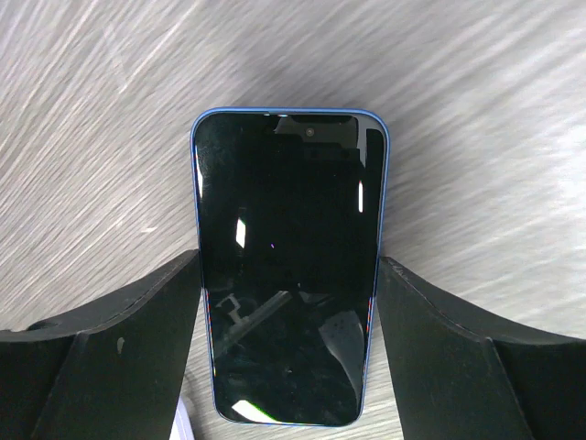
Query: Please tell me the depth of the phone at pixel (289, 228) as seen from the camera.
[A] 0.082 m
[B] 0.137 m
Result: [B]
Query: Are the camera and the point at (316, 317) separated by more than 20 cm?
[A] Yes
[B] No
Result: [B]
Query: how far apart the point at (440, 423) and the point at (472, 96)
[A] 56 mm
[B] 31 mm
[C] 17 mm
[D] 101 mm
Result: [D]
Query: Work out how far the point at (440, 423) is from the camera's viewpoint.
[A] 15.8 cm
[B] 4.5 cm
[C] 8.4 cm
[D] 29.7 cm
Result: [C]
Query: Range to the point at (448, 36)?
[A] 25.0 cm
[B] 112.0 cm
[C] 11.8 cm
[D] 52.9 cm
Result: [C]
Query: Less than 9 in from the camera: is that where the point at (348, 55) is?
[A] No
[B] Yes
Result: [B]
